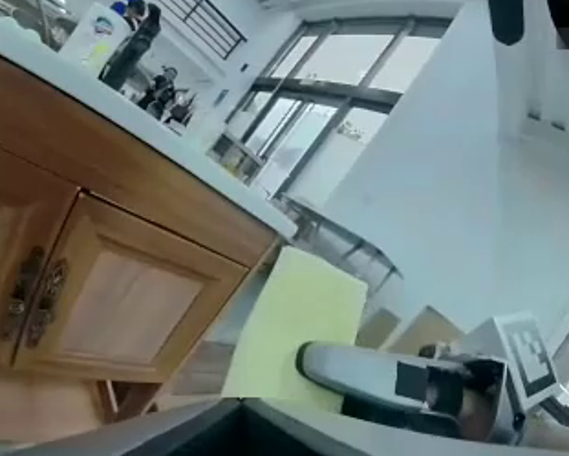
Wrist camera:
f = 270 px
**Question:** depth check: pixel column 26, row 215 vs the yellow cloth seen at column 288, row 330, which is farther
Reply in plain English.
**Answer:** Seen from the camera, of pixel column 26, row 215 and the yellow cloth seen at column 288, row 330 the further one is pixel column 26, row 215.

**Question:** Let me know the depth of pixel column 385, row 345. Reply in plain English.
**Answer:** Pixel column 385, row 345 has a depth from the camera of 2.04 metres.

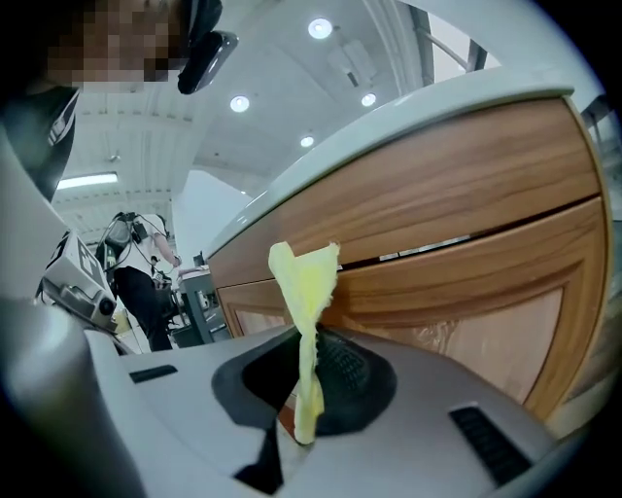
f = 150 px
**Question:** depth check: pixel column 425, row 266 vs pixel column 333, row 320, which is farther
Reply in plain English.
**Answer:** Seen from the camera, of pixel column 425, row 266 and pixel column 333, row 320 the further one is pixel column 333, row 320.

**Question:** Let me know the depth of pixel column 221, row 259. Reply in plain English.
**Answer:** Pixel column 221, row 259 has a depth from the camera of 0.26 metres.

